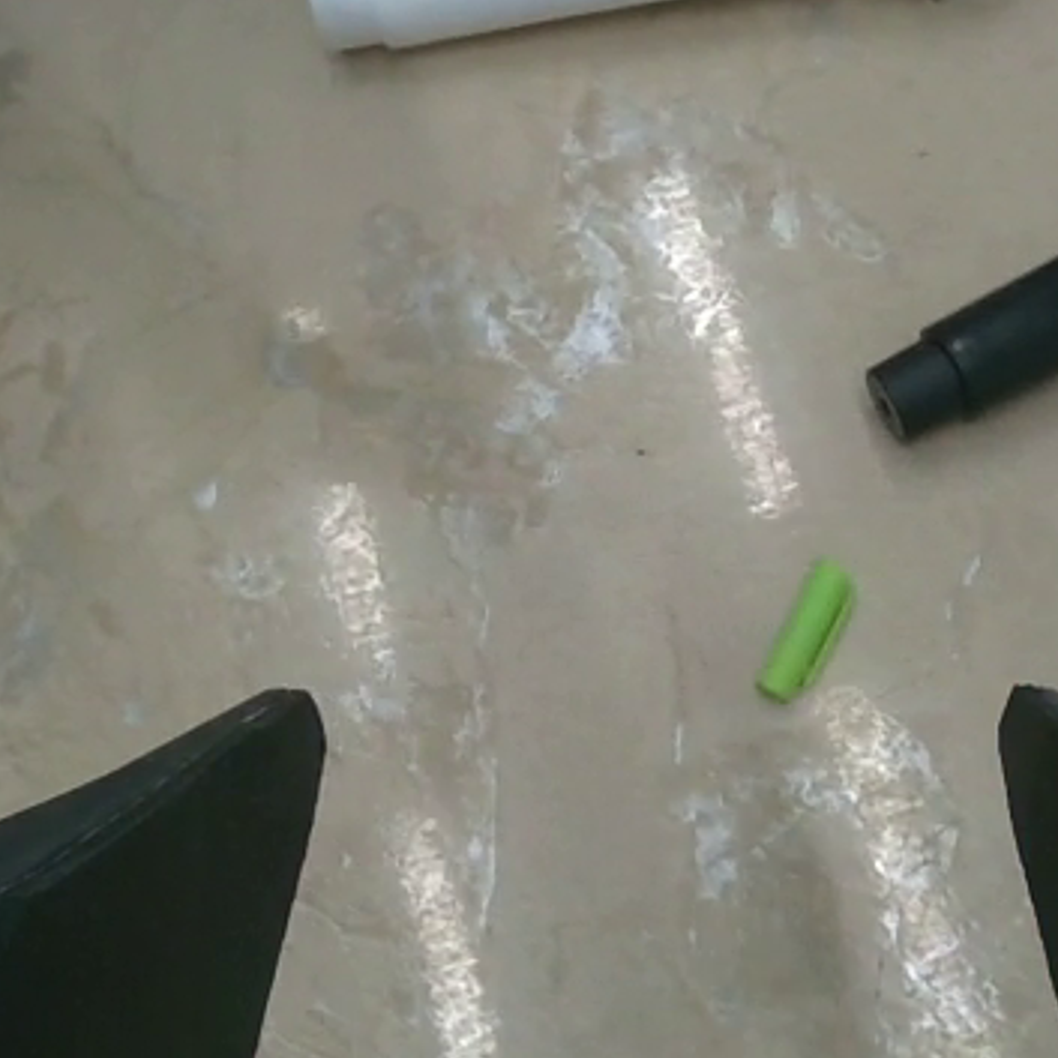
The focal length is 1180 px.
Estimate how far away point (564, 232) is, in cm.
38.3
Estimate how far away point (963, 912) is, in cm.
32.3
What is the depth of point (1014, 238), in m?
0.37
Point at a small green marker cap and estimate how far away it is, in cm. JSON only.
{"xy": [822, 606], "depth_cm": 33.8}
